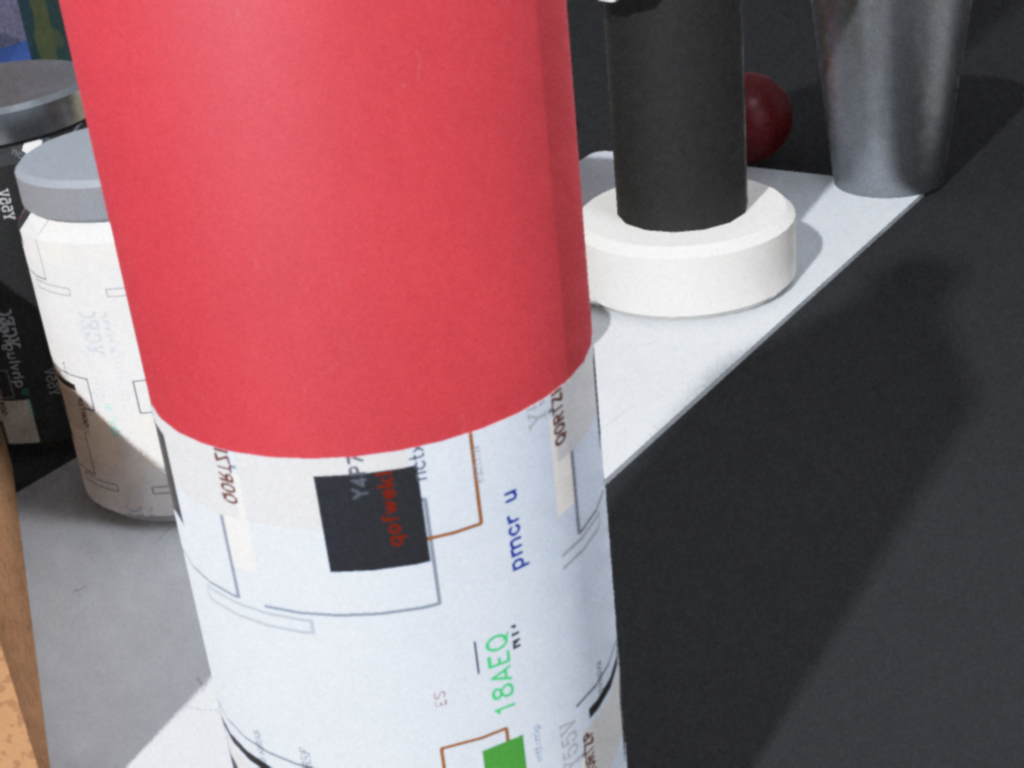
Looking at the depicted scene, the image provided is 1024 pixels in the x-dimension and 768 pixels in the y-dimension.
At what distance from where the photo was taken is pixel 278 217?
24.0 cm

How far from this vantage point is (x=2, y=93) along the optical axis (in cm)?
57.1

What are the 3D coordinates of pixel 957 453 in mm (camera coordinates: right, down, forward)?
(161, 25, 544)

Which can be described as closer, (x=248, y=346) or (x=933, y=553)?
(x=248, y=346)

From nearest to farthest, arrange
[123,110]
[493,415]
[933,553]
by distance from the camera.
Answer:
[123,110], [493,415], [933,553]

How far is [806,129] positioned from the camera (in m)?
0.897

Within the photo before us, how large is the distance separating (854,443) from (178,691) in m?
0.259

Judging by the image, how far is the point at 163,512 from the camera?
54.0 cm

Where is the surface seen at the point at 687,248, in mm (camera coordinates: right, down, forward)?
(75, -58, 647)

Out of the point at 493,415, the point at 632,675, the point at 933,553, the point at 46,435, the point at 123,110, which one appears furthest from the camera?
the point at 46,435

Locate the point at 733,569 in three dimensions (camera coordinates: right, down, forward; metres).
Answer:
(0.072, 0.061, 0.491)

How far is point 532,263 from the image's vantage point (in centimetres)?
26.1

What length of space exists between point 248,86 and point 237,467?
70mm

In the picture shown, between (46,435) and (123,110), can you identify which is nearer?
(123,110)

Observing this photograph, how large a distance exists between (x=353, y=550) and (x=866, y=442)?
331 mm

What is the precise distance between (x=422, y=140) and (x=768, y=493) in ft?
1.052

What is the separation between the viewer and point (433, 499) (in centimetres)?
26.5

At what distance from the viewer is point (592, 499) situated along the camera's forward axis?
0.971 ft

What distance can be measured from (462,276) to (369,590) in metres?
0.061

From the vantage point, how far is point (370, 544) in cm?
26.7

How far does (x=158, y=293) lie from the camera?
25.9 centimetres

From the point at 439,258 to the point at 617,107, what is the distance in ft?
1.390
